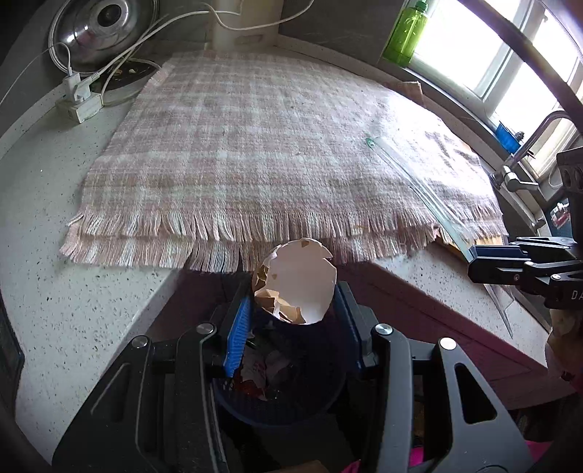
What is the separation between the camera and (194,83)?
287 mm

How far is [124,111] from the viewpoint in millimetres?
232

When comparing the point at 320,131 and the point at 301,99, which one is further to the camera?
the point at 301,99

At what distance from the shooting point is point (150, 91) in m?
0.255

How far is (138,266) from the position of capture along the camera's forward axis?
0.141m

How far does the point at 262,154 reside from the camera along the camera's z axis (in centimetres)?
22.1

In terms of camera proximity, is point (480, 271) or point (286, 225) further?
point (286, 225)

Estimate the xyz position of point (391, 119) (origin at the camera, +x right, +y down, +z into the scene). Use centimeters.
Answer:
(17.3, -19.4, 33.5)

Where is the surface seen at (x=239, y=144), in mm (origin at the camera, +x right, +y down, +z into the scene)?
(-57, -91, 223)

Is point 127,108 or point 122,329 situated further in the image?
point 127,108

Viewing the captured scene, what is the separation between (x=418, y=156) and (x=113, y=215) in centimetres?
37.5

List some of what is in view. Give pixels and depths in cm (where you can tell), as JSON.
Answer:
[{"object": "speckled white counter", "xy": [63, 294]}, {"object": "steel lid", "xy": [102, 28]}, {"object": "dark mesh trash bin", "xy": [276, 407]}, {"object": "plaid cloth", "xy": [254, 145], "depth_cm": 22.8}, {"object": "package", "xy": [418, 181], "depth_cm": 24.1}, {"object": "green bottle", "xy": [406, 32]}]

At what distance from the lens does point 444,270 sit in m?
0.209

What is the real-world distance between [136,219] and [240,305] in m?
0.133

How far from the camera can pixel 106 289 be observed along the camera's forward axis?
0.125m

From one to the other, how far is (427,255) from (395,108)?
33.6 cm

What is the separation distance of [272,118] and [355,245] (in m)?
0.189

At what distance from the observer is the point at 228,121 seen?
242 millimetres
